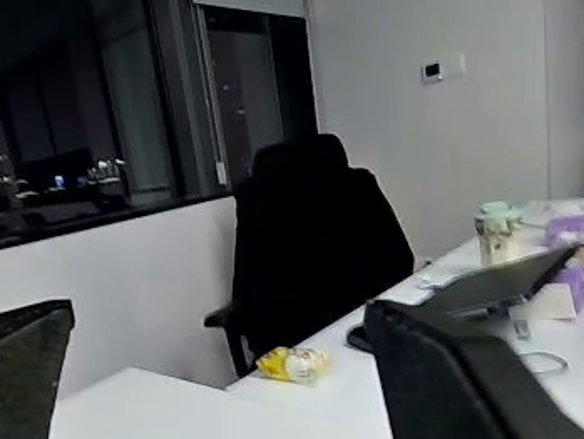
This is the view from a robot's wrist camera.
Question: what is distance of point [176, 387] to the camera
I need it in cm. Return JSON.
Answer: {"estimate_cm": 77.0}

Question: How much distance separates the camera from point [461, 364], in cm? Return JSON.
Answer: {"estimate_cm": 7.0}

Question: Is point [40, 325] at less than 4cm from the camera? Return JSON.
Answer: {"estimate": false}

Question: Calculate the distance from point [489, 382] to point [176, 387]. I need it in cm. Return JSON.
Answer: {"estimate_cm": 77.5}

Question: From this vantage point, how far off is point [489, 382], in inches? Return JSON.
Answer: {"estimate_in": 2.6}

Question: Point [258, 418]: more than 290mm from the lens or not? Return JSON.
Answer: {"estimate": true}

